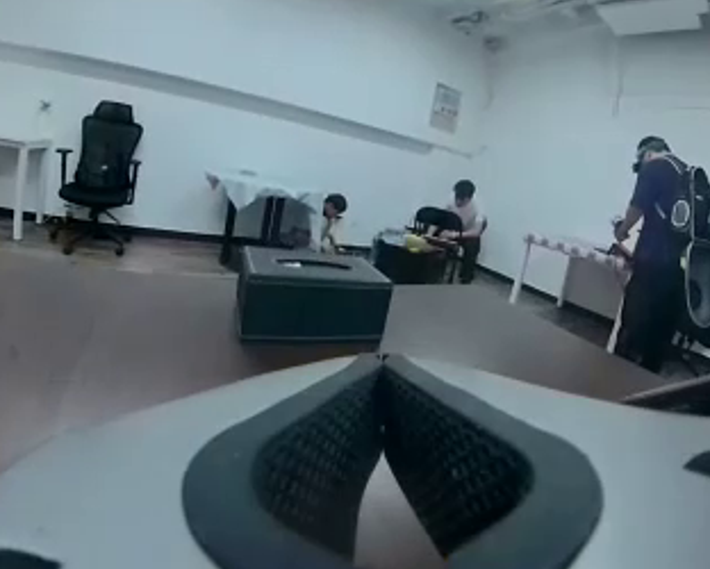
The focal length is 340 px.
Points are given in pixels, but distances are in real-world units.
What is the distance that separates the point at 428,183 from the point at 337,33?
2234mm

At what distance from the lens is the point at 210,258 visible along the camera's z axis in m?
3.040

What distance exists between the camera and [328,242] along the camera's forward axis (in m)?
3.727

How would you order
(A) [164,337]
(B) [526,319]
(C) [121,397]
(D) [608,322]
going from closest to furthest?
1. (C) [121,397]
2. (A) [164,337]
3. (B) [526,319]
4. (D) [608,322]

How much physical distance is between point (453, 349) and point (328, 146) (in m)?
3.416

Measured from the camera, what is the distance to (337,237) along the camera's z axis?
4070 millimetres

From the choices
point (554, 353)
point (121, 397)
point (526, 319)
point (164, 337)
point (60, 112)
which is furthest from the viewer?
point (60, 112)

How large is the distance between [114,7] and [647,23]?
504.5 centimetres

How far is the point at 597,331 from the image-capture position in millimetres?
3083

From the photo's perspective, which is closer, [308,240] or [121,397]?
[121,397]

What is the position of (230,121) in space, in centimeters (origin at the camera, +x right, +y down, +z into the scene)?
(-126.0, -154.4, 303.6)

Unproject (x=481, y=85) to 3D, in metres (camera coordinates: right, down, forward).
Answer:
(1.787, -2.711, 4.046)

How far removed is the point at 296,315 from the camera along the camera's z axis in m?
0.508

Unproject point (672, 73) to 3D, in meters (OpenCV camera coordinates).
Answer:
(3.166, -1.842, 2.158)

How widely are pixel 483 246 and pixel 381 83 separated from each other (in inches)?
100.53

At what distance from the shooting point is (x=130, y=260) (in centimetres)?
254.5

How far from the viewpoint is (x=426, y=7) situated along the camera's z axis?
325.2cm

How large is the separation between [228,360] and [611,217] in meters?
3.876

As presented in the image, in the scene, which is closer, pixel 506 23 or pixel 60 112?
pixel 60 112

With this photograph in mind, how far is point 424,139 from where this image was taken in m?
4.006

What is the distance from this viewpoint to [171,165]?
2972 mm

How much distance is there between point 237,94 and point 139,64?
0.975 m

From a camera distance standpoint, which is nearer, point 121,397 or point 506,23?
point 121,397
